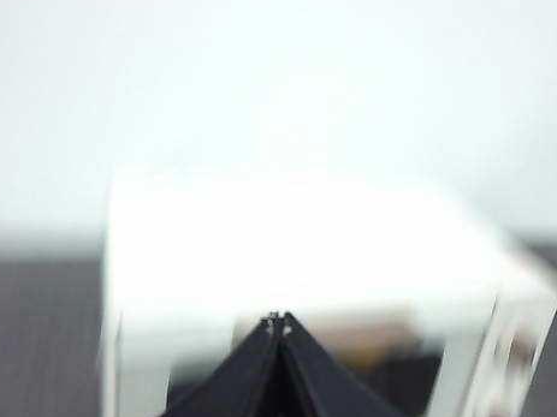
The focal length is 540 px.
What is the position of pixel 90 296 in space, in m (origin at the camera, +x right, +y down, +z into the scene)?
(-0.242, 0.113, 0.703)

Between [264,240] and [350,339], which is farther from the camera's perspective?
[264,240]

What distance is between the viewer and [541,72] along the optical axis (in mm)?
903

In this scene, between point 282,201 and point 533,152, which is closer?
point 282,201

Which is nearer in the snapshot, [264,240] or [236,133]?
[264,240]

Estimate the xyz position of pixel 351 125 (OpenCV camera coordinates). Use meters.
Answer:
(0.115, -0.130, 0.857)

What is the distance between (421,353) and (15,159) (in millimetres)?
597

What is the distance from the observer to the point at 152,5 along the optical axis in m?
0.711

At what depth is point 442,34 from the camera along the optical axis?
0.832 metres

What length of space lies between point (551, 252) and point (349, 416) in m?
1.037

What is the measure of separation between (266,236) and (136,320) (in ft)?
0.485

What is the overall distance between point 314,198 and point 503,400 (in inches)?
9.83

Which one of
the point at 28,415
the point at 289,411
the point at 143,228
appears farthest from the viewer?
the point at 28,415

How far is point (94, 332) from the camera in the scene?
63.3 centimetres

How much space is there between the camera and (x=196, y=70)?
76.1 cm

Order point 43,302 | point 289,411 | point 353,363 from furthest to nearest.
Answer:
point 43,302, point 353,363, point 289,411

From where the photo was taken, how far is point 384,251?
0.457 m

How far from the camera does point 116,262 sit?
1.289 feet

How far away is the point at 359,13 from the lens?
785mm

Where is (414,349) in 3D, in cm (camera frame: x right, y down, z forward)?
(10.6, 11.0, 42.5)

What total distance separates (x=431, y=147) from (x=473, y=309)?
533 mm

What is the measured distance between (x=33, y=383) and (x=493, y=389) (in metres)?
0.436

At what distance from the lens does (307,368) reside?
0.324 ft
